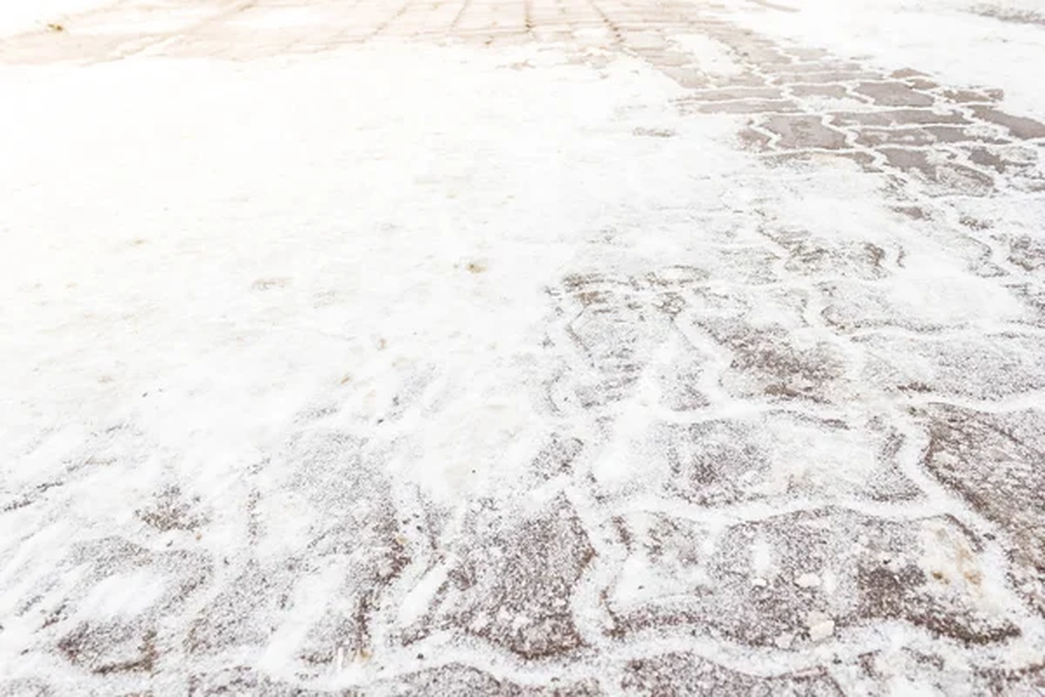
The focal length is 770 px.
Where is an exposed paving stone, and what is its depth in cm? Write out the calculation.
Position in the image: (516, 582)
Endpoints: (415, 638), (582, 528)
Apparent span = sqrt((582 - 415)^2 + (638 - 528)^2) = 200 px
Real span ≈ 11.5 cm
Distance = focal length * real span / apparent span = 770 * 11.5 / 200 = 44.3 cm
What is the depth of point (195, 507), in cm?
50.3
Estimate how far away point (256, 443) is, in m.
0.55
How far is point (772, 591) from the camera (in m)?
0.43
